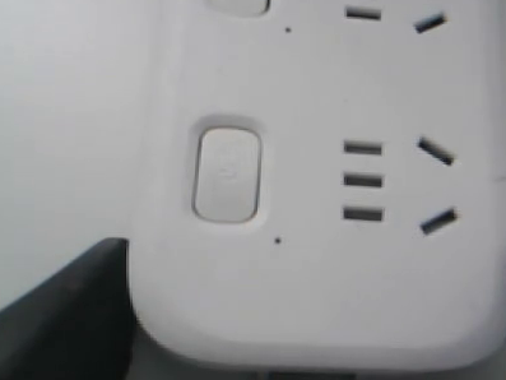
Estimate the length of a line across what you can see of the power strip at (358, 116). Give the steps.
Real size ~ 6.8 cm
Edges: (153, 116), (500, 116)
Apparent size = 500 - 153 = 347 px
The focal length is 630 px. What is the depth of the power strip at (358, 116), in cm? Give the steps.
Distance from the camera = focal length * real size / apparent size = 630 * 6.8 / 347 = 12.3 cm
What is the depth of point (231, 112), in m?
0.12
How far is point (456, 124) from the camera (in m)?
0.12
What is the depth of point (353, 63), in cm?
12.4
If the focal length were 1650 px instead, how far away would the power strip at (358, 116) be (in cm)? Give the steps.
Distance from the camera = focal length * real size / apparent size = 1650 * 6.8 / 347 = 32.3 cm
